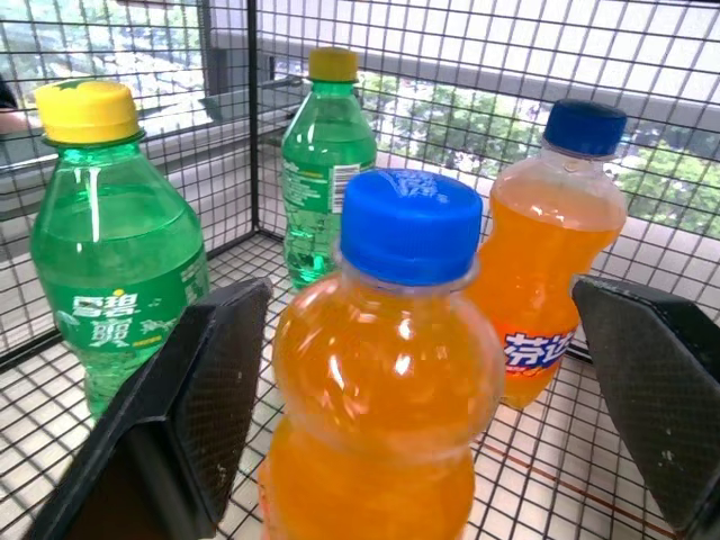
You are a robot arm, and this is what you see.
What's the depth to point (668, 332)?

Approximately 0.070 m.

How far away does point (655, 432) sit from the point where this was shot?

Approximately 0.073 m.

Which has the lower depth value, point (419, 324) or point (86, 280)?

Point (419, 324).

Would you say point (641, 376) sits under 0.1 m away from the camera?

Yes.

Looking at this photo, what's the depth of point (108, 368)?

Approximately 0.180 m.

What depth would a depth sensor at the camera report for point (541, 223)?

Approximately 0.197 m.

